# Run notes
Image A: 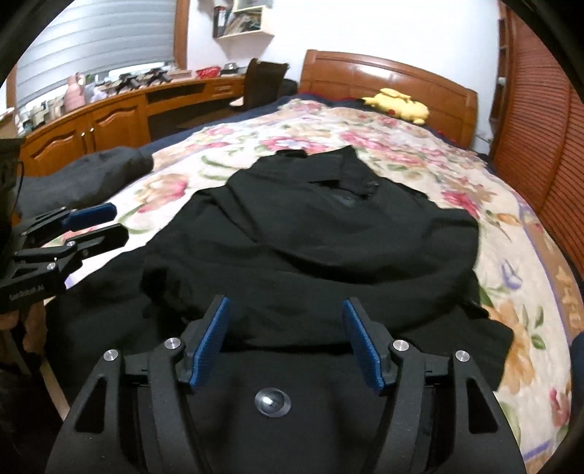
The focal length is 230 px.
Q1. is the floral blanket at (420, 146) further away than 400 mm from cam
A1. yep

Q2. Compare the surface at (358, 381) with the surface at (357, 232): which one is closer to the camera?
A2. the surface at (358, 381)

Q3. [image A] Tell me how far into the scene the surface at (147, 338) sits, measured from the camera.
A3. 167 mm

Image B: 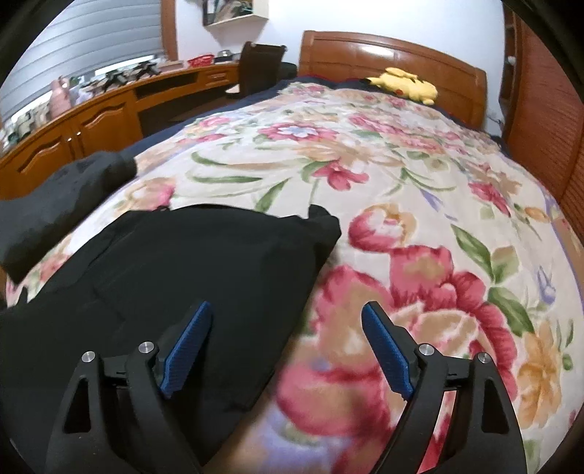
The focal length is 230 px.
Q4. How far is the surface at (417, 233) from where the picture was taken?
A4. 276 mm

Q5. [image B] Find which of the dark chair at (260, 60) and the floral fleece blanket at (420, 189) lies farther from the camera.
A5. the dark chair

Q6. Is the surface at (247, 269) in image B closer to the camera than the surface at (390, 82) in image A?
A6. yep

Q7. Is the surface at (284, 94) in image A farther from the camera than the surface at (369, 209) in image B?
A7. yep

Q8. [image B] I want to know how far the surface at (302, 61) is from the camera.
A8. 1350 mm

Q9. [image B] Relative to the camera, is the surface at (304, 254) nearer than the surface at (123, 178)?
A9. yep

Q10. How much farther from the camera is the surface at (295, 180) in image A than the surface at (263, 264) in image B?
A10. 236 mm

